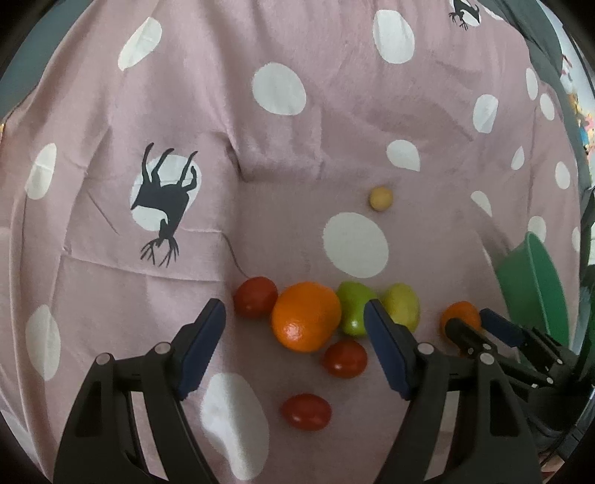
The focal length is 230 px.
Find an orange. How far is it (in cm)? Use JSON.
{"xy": [306, 311], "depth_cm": 12.5}
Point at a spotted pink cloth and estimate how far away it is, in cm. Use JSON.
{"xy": [302, 106], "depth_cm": 22.4}
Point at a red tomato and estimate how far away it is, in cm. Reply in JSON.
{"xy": [308, 412], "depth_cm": 10.9}
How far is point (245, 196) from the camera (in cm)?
19.9
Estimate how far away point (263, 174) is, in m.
0.204
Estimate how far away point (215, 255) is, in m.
0.138
